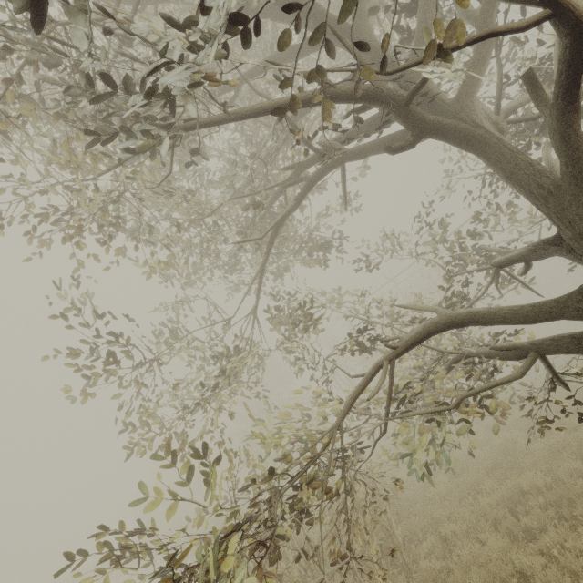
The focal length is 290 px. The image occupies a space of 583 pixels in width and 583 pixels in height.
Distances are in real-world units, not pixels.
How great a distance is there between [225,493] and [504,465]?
33962 millimetres

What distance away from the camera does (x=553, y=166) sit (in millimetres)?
4152

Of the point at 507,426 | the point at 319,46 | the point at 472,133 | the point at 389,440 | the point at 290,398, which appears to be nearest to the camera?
the point at 472,133

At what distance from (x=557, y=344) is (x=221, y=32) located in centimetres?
435

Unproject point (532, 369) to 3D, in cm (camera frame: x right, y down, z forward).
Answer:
(2012, 650, 2434)

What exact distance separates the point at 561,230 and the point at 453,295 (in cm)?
341

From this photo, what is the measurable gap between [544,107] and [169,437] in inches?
270

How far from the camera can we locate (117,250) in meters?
4.07

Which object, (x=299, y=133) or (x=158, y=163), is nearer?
(x=299, y=133)

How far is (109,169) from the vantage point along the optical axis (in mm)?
3641

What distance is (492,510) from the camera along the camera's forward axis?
6996 mm

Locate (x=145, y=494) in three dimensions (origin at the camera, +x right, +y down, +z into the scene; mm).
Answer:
(-1555, 2155, 3100)

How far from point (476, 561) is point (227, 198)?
326 inches

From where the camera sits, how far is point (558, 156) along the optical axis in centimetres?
279

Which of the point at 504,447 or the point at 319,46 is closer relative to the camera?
the point at 319,46

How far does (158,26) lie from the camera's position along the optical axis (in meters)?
2.71

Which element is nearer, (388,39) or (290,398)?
(388,39)

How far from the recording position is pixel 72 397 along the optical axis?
4133 millimetres

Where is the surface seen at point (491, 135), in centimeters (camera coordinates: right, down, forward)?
(246, -192, 359)

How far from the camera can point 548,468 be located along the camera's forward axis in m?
7.57

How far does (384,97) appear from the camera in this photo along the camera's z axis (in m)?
3.05

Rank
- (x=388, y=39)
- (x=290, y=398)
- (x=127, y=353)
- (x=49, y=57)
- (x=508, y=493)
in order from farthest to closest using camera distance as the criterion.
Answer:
(x=290, y=398), (x=508, y=493), (x=127, y=353), (x=49, y=57), (x=388, y=39)
